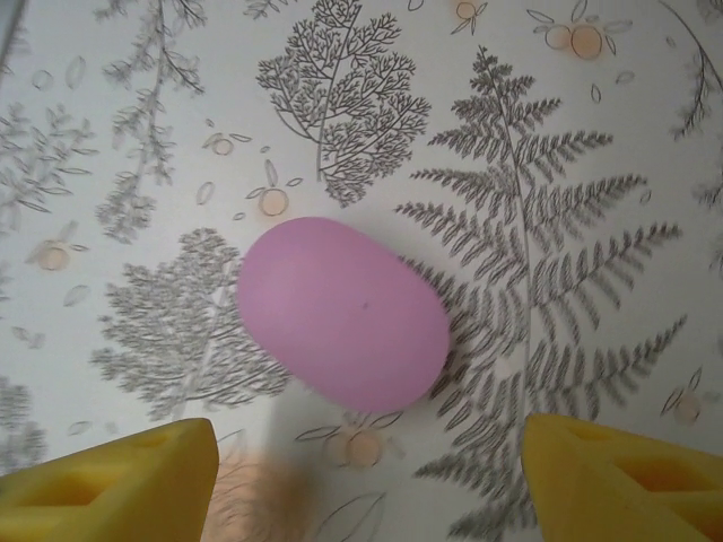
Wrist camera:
Depth estimate for the spot at (471, 335), please.
A: 20.5 centimetres
B: 13.7 centimetres
C: 30.7 centimetres
D: 9.1 centimetres
=> B
Work out how far the fern-and-orange-flower printed tablecloth located at (565, 169) is from the spot at (471, 335).
A: 6.4 centimetres
B: 2.9 centimetres
C: 2.0 centimetres
D: 4.3 centimetres
=> A
Measure the spot at (412, 153) to the spot at (313, 390), straight line.
A: 1.4 centimetres
B: 4.6 centimetres
C: 2.6 centimetres
D: 8.2 centimetres
=> D
please estimate depth for the fern-and-orange-flower printed tablecloth located at (565, 169)
A: 14.5 centimetres
B: 3.5 centimetres
C: 5.6 centimetres
D: 9.1 centimetres
=> A
Estimate depth: the spot at (96, 229).
A: 9.8 centimetres
B: 14.1 centimetres
=> B
the depth at the spot at (366, 130)?
A: 14.7 centimetres
B: 31.1 centimetres
=> A
what depth is the spot at (57, 367) at
A: 56.5 centimetres
B: 116.0 centimetres
C: 27.5 centimetres
D: 13.4 centimetres
=> D
Does the gap between the lens and the spot at (149, 166) exceed 8 centimetres?
A: No
B: Yes
=> B
